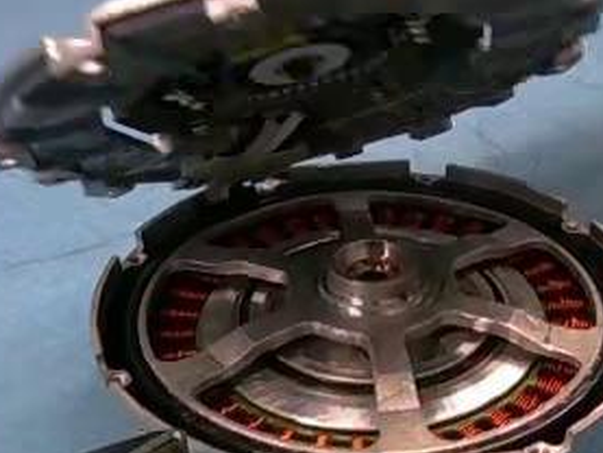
1. Can you tell me whether the point at (146, 114) or the point at (588, 299) is closer to the camera?
Between the point at (146, 114) and the point at (588, 299), the lens is nearest to the point at (146, 114).
2. Let me know the depth of the spoked rotor at (371, 323). Round it.
The picture puts the spoked rotor at (371, 323) at a depth of 14 cm.
3. the depth at the point at (414, 358)? Round it.
The depth of the point at (414, 358) is 14 cm.
4. Estimate the camera's range to the point at (453, 449). Round it.
From the lens, the point at (453, 449) is about 11 cm away.
5. What distance is the point at (540, 401) from the camera at? Round it.
From the lens, the point at (540, 401) is about 13 cm away.
